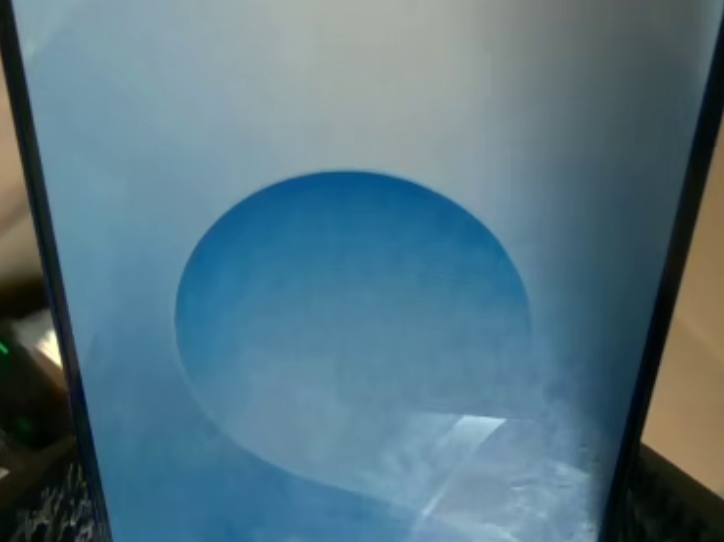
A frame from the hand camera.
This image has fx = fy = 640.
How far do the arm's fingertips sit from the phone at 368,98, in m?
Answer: roughly 0.057 metres
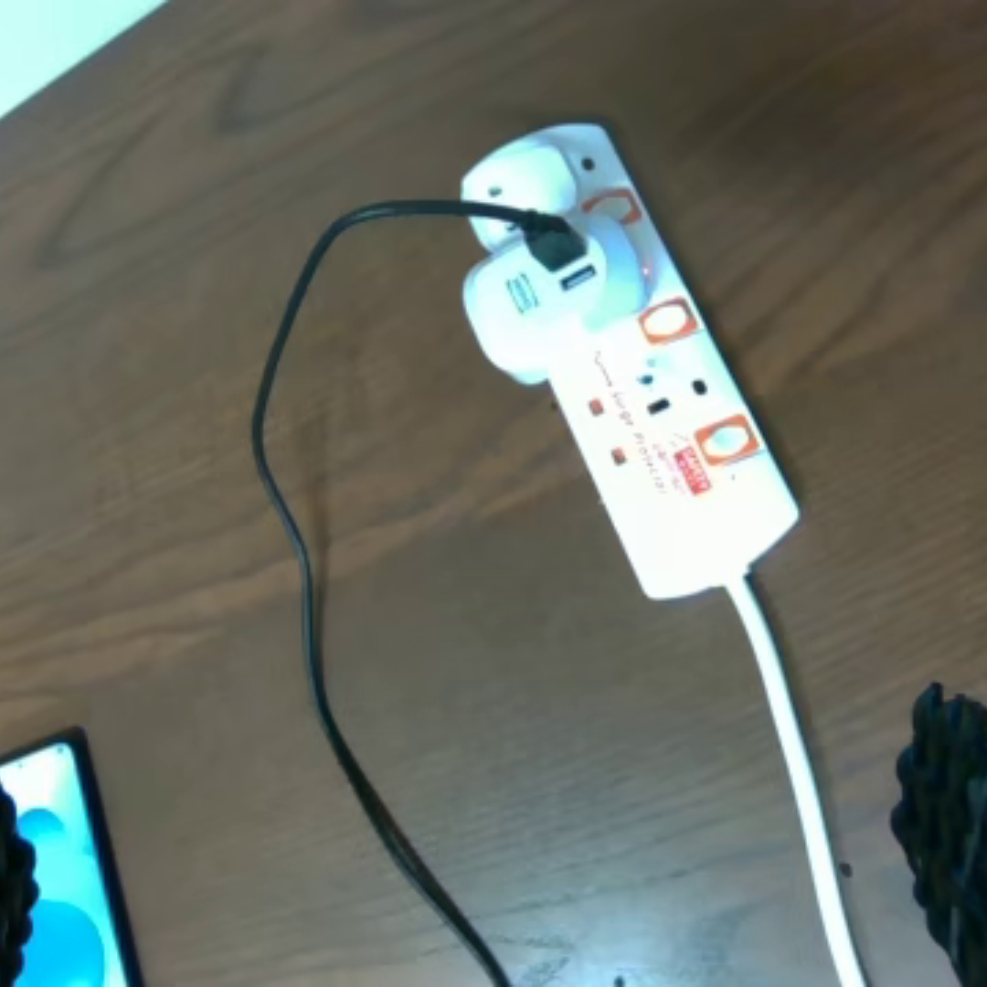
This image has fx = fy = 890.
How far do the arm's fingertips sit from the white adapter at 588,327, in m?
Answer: roughly 0.265 metres
